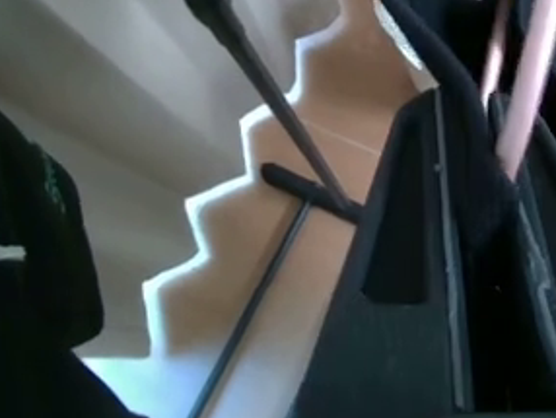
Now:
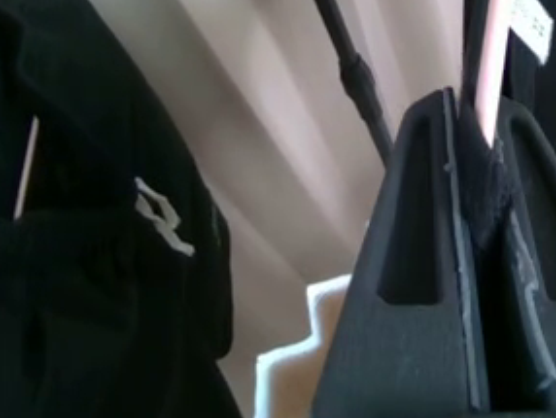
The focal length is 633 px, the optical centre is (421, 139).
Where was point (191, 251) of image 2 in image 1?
[22, 254]
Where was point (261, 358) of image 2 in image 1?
[147, 284]
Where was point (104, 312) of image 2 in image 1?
out of view
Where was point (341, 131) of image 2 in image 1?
[192, 31]
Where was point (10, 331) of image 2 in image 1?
out of view
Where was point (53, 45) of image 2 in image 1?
out of view
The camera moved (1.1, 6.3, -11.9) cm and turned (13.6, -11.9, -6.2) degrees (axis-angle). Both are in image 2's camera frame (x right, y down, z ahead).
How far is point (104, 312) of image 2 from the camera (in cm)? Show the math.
In image 1: out of view, so can't triangulate
Depth by eye ≈ 39.4 cm
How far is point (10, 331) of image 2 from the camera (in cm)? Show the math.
In image 1: out of view, so can't triangulate
Depth by eye ≈ 34.2 cm
